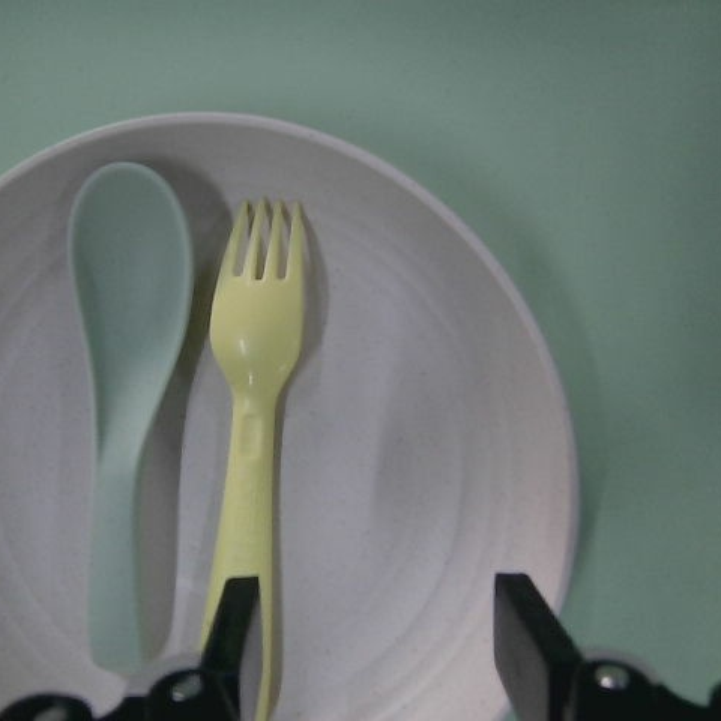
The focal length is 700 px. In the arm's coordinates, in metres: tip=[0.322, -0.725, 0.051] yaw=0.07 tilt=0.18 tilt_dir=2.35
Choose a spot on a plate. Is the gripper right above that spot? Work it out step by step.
Plate: at (442, 449)
Spot straight below the gripper: (384, 562)
Error right in the picture ≈ 0.017 m
Error up in the picture ≈ 0.034 m
Picture right, in the arm's axes = (cos(yaw), sin(yaw)) = (cos(0.07), sin(0.07)) = (0.998, 0.070)
Picture up, in the arm's axes = (-sin(yaw), cos(yaw)) = (-0.070, 0.998)
Move = error right * picture right + error up * picture up = 0.017 * (0.998, 0.070) + 0.034 * (-0.070, 0.998) = (0.015, 0.035) m
Goal = tip + move = (0.322, -0.725) + (0.015, 0.035) = (0.337, -0.690) m
Distance to move = sqrt(0.015^2 + 0.035^2) = 0.038 m
Lined up (within 0.02 m)? 0.038 >= 0.02, so no
